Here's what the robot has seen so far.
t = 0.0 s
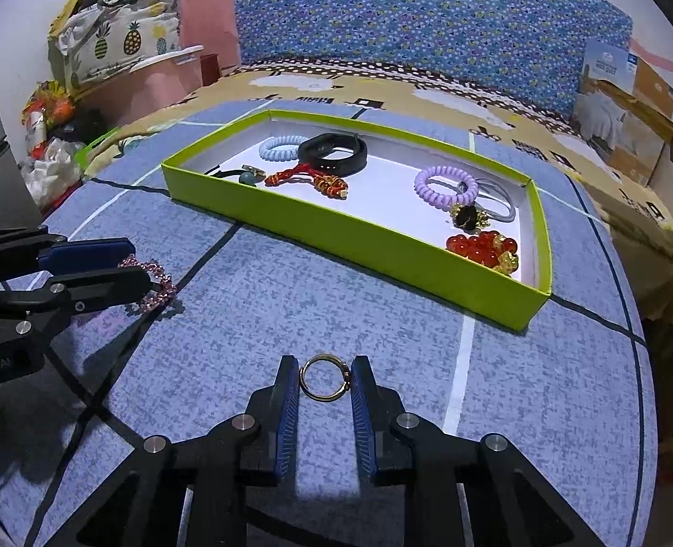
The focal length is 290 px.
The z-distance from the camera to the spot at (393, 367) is 12.8 cm.
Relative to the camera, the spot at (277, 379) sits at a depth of 9.8 cm.
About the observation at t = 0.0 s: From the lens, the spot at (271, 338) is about 13.5 cm away.
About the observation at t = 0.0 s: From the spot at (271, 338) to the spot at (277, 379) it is 3.9 cm.
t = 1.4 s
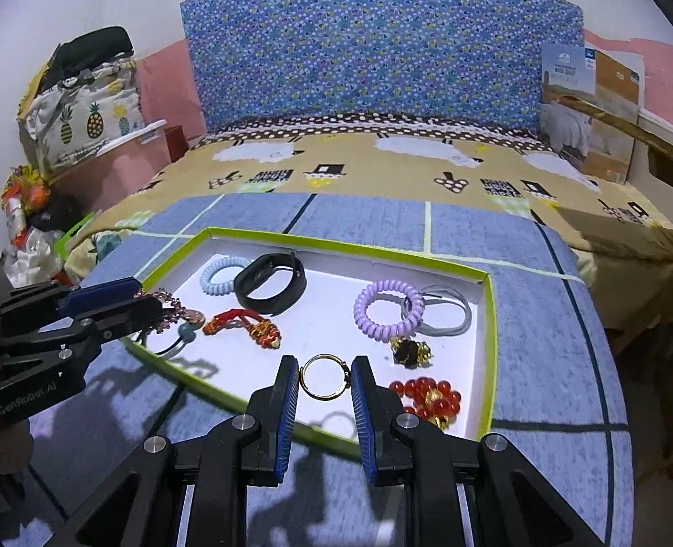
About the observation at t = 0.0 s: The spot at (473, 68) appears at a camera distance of 98.1 cm.
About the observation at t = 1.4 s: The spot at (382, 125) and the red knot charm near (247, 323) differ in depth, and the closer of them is the red knot charm near (247, 323).
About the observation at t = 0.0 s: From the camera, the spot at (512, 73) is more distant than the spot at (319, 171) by 68.8 cm.
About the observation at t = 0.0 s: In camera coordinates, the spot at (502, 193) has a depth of 22.7 cm.
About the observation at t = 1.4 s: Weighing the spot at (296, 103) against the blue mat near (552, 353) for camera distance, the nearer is the blue mat near (552, 353).
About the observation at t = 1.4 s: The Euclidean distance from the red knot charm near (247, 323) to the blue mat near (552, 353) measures 23.9 cm.
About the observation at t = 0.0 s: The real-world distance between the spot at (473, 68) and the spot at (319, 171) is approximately 129.9 cm.
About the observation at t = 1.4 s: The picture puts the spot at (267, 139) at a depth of 103.5 cm.
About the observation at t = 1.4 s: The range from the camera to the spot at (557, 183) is 65.4 cm.
